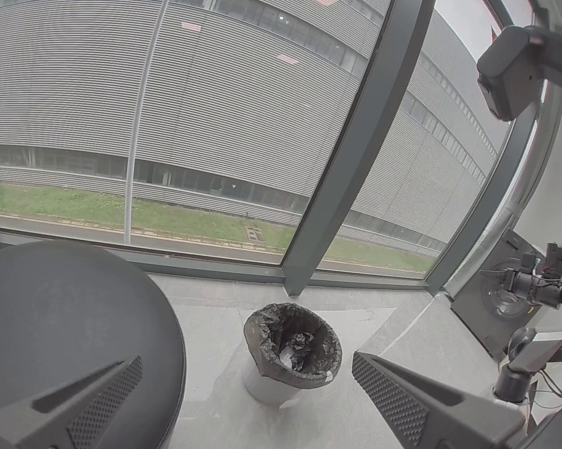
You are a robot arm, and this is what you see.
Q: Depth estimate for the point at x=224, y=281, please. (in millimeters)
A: 929 millimeters
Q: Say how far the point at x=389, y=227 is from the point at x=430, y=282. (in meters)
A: 0.957 meters
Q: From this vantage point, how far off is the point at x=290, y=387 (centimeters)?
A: 46.2 centimeters
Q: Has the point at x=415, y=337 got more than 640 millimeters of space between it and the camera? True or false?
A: true
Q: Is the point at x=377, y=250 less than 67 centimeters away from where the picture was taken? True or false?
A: false
